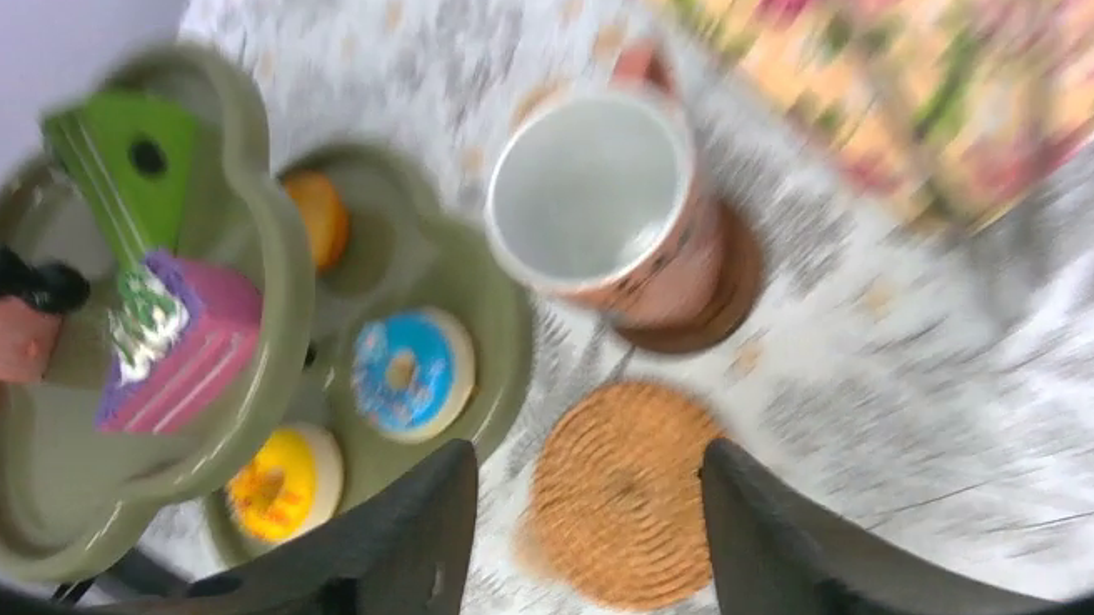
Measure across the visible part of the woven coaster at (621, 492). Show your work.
Real size ≈ 10.8 cm
Opposite edges: (599, 606), (661, 384)
Apparent size = √((661 - 599)² + (606 - 384)²) = 230 px
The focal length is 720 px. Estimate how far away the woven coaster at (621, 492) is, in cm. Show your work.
Depth = focal length · real size / apparent size = 720 · 10.8 / 230 = 33.8 cm
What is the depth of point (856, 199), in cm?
32.9
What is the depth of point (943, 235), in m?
0.311
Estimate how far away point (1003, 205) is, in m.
0.300
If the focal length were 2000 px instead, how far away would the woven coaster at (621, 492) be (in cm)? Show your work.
Depth = focal length · real size / apparent size = 2000 · 10.8 / 230 = 93.9 cm
